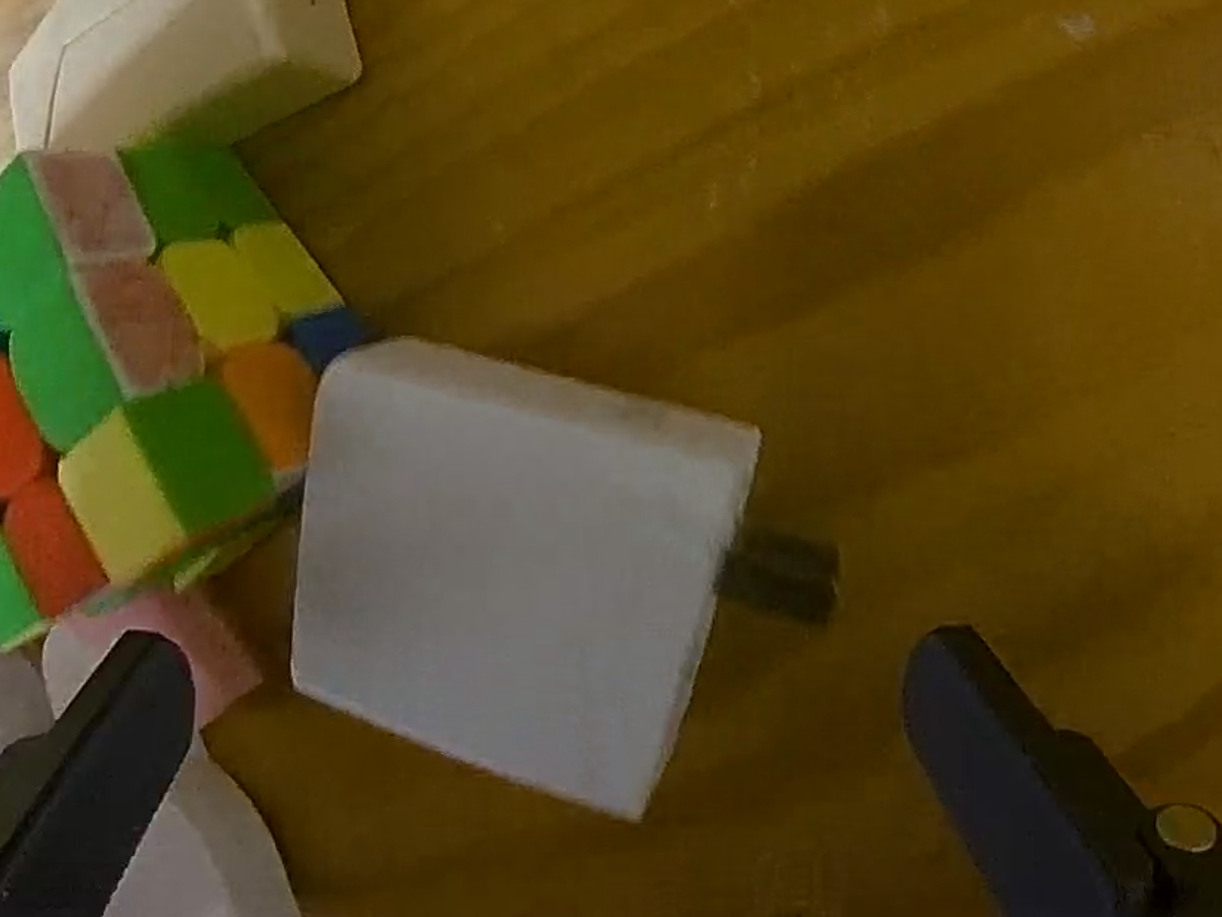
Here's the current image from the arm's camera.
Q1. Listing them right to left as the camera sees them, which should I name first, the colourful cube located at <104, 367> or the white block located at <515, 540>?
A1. the white block

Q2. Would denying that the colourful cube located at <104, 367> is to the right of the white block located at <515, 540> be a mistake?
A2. no

